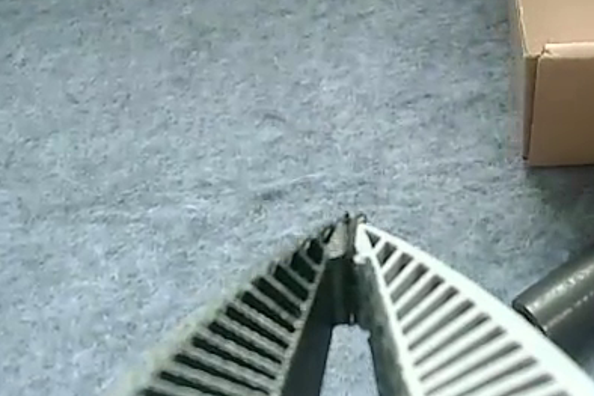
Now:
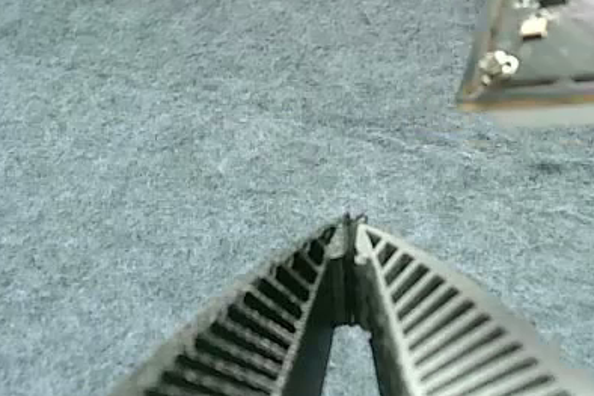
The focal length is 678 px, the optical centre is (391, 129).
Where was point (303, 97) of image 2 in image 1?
[16, 197]
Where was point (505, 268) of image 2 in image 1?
hidden
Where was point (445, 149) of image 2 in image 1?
[170, 208]
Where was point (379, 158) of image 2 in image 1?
[104, 238]
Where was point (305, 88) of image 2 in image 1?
[17, 187]
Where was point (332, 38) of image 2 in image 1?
[39, 127]
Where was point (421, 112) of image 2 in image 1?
[141, 177]
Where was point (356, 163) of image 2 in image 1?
[81, 249]
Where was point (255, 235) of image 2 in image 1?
out of view
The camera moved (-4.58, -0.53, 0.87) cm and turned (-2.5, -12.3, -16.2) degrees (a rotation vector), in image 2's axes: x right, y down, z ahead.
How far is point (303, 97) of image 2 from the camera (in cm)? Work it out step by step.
Same point in image 1: (16, 197)
Lens distortion: small
Corrected for the turn = (16, 197) rotated by (2.5, 12.3, 16.2) degrees = (187, 84)
Shift in x = 187 - 303 = -116 px
Pixels from centre = 187 - 391 = -204 px
Depth = (focal length * move right - pixels from centre * move ahead) / shift = (678 * (-4.58) - (-204) * 0.87) / (-116) = (-3105.24 - (-177.48)) / (-116) = -2927.76 / (-116) = 25.2 cm
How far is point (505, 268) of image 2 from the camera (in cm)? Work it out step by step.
Same point in image 1: hidden, so can't triangulate
Estimated depth ≈ 20.4 cm
